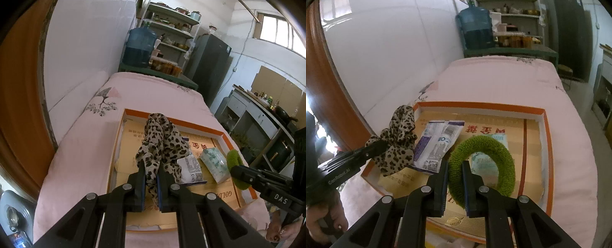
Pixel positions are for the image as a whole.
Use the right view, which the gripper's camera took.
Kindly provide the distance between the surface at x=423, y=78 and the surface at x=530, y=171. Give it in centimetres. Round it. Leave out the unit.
51

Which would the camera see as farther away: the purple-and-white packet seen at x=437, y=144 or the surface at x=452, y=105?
surface at x=452, y=105

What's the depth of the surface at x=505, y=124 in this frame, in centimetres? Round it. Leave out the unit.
24

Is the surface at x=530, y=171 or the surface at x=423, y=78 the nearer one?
surface at x=530, y=171

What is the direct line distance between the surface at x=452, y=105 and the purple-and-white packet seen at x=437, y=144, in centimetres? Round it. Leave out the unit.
11

